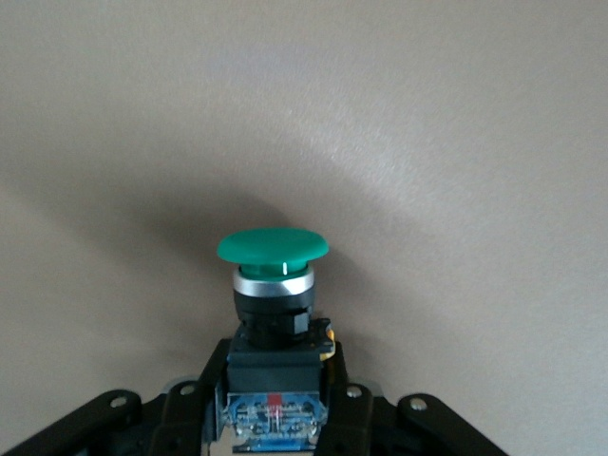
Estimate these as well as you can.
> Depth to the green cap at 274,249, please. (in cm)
12.2 centimeters
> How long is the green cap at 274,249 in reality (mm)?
38 millimeters
